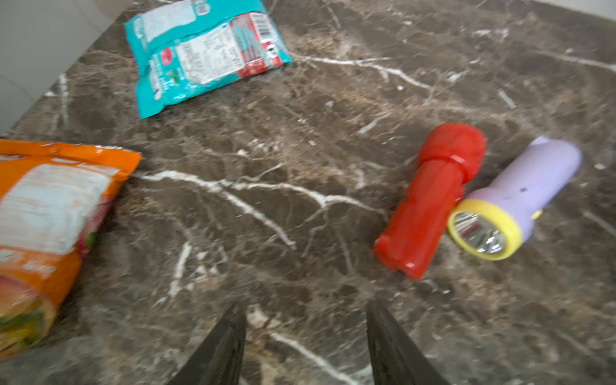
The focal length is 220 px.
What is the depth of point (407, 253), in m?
0.151
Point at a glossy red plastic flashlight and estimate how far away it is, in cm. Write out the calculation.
Location: (454, 146)
Endpoints: (395, 269), (467, 125)
Size in pixels = √((467 - 395)² + (269 - 125)²) = 161 px
Physical size ≈ 12.2 cm
Depth = focal length × physical size / size in pixels = 220 × 12.2 / 161 = 16.7 cm
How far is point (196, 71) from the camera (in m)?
0.217
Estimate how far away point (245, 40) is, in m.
0.221
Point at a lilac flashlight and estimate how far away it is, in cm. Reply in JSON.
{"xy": [491, 223], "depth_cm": 15.9}
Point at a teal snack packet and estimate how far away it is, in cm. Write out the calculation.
Location: (202, 44)
Endpoints: (138, 67), (269, 17)
Size in pixels = √((269 - 138)² + (67 - 17)²) = 140 px
Physical size ≈ 15.4 cm
Depth = focal length × physical size / size in pixels = 220 × 15.4 / 140 = 24.2 cm
